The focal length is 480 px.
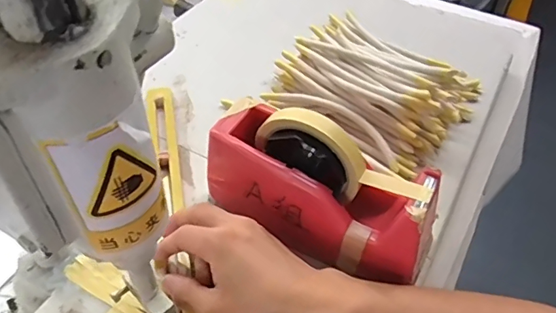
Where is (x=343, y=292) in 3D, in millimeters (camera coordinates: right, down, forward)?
(48, 100, 355)

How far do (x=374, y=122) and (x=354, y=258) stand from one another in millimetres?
166

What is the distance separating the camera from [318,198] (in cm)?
38.6

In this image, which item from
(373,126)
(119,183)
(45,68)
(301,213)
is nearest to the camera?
(45,68)

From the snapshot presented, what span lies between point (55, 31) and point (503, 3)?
2.194 m

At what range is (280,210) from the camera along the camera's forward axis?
41.1 centimetres

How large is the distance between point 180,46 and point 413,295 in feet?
1.506

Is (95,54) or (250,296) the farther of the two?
(250,296)

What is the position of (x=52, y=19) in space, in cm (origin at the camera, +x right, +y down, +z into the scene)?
(-8.5, -5.1, 18.1)

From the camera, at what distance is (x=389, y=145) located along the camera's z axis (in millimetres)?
510

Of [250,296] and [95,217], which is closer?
[95,217]

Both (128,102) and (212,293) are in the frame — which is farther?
(212,293)

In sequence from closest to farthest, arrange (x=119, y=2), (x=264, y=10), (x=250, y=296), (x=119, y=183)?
(x=119, y=2)
(x=119, y=183)
(x=250, y=296)
(x=264, y=10)

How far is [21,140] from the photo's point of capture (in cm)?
20.1

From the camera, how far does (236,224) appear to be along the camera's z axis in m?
0.374

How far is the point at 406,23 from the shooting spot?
77.3 centimetres

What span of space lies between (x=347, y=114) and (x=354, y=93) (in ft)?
0.080

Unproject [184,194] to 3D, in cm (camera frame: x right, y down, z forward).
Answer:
(-9.3, 3.7, 48.0)

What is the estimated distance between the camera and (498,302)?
370 mm

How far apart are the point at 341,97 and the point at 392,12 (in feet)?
1.057

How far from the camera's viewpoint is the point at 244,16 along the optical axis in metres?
0.759

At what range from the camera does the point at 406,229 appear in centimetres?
35.8

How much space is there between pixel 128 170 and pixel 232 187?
197 mm
